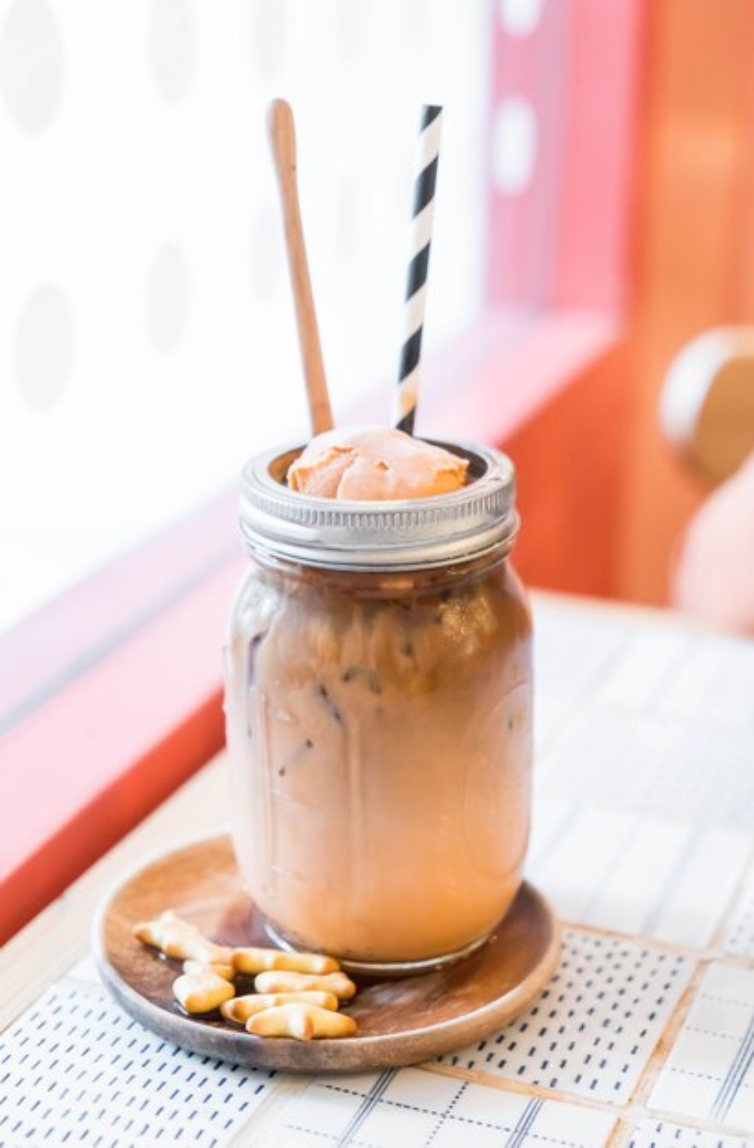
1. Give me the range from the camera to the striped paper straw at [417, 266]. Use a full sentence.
Measured from the camera, the striped paper straw at [417, 266] is 68.0 cm away.
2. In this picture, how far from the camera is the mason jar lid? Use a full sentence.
The mason jar lid appears at a camera distance of 64.6 cm.
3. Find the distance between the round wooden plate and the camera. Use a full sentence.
In camera coordinates, the round wooden plate has a depth of 67.9 cm.
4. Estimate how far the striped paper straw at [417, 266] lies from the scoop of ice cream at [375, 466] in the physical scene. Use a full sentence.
The vector from the scoop of ice cream at [375, 466] to the striped paper straw at [417, 266] has a length of 5.8 cm.
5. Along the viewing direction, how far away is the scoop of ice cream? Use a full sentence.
Relative to the camera, the scoop of ice cream sits at a depth of 66.4 cm.
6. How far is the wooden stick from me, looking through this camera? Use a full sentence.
The wooden stick sits 68.6 cm from the camera.
